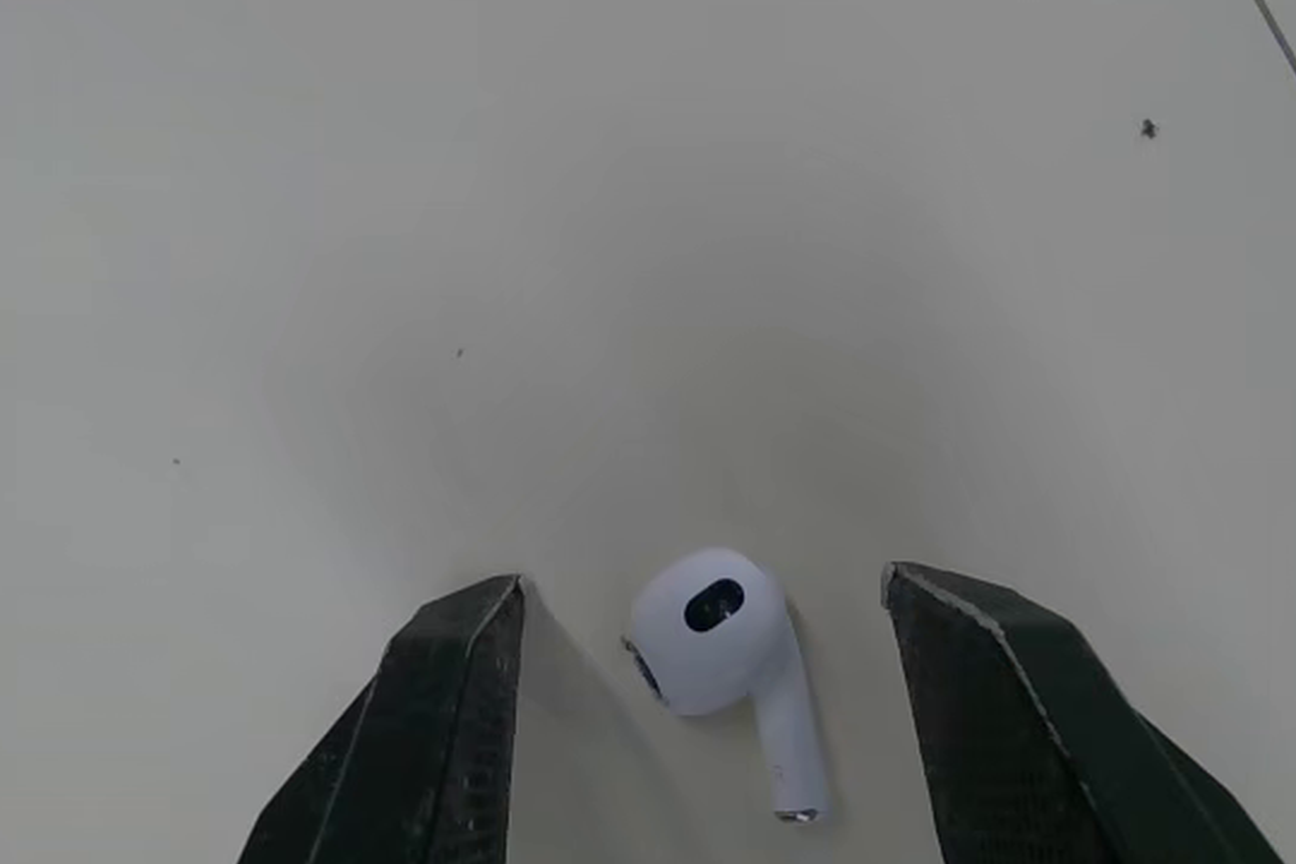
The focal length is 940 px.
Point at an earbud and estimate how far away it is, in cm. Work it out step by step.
Location: (714, 637)
Opposite edges: (675, 564), (813, 819)
Apparent size = √((813 − 675)² + (819 − 564)²) = 290 px
Real size ≈ 3.1 cm
Depth = focal length × real size ÷ apparent size = 940 × 3.1 ÷ 290 = 10.0 cm
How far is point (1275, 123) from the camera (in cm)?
11.9
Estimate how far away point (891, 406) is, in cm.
10.7
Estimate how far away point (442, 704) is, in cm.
7.4
